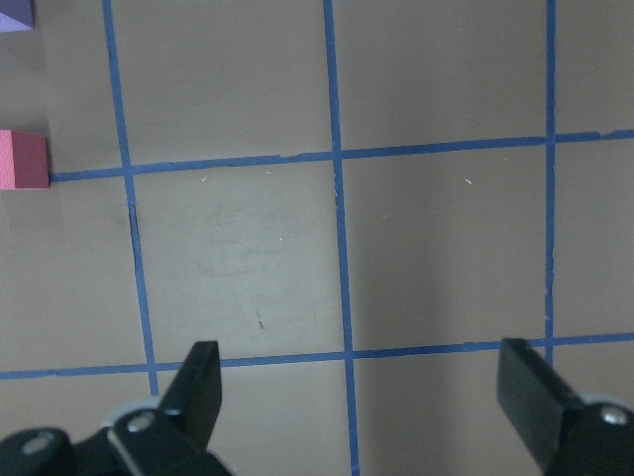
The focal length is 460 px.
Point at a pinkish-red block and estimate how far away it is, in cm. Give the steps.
Pixel: (23, 149)
Edges: (24, 133), (24, 188)
Size in the image = 188 - 133 = 55 px
Real size ≈ 5.9 cm
Depth = focal length · real size / size in the image = 460 · 5.9 / 55 = 49.3 cm
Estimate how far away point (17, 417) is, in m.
0.576
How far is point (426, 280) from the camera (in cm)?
54.6
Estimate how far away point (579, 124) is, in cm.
51.8
